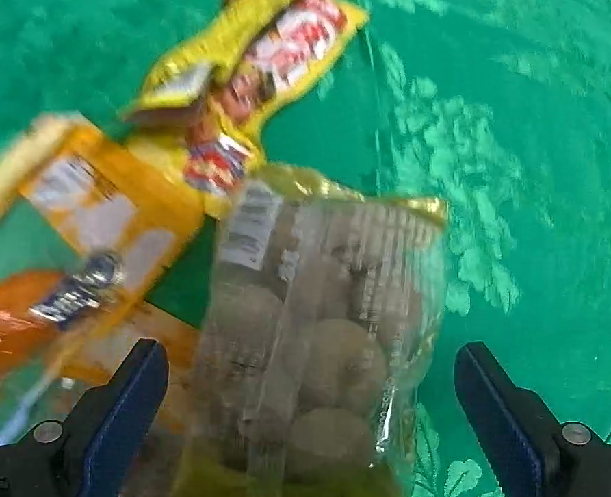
What depth does the camera see the yellow packet at x=258, y=80 at? (in cm) Reply in plain English.
=> About 16.7 centimeters from the camera.
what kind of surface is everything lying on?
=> it's all on a shiny green cloth with a leafy floral pattern.
Does the spot at pixel x=83, y=166 lie beyond 26 centimeters of the camera?
=> no
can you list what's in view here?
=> there's a clear packet of round brownish items, a crumpled yellow wrapper, some orange packaging on the left, and two dark gripper fingers.
If you measured straight from the spot at pixel x=100, y=463 to the yellow packet at x=258, y=80 with a ruler, what would you get? (in cm) Reply in plain English.
=> Around 15.2 centimeters, point to point.
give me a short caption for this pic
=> gripper reaching over packaged snacks
